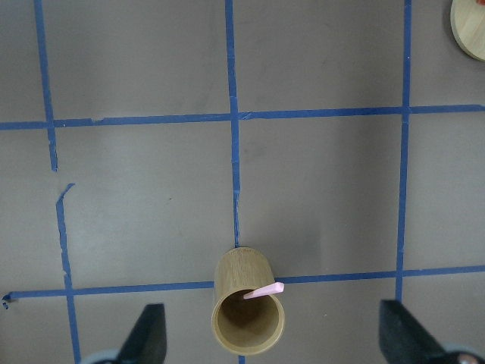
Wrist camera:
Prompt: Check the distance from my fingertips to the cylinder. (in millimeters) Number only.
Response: 296

